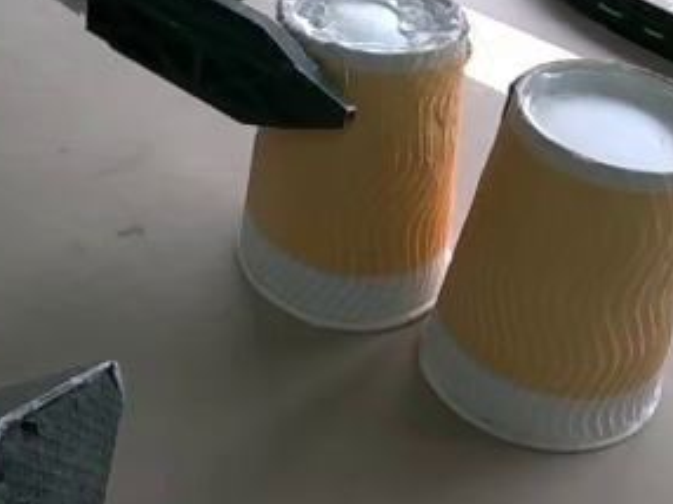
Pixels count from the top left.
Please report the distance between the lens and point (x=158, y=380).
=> Depth: 25.3 centimeters.
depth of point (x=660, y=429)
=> Estimated at 24.8 centimeters.
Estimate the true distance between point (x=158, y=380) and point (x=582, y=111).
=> Close to 13.1 centimeters.
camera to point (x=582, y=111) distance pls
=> Roughly 22.4 centimeters from the viewpoint.
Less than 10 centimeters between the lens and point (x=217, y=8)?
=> no
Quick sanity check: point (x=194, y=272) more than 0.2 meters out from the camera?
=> yes
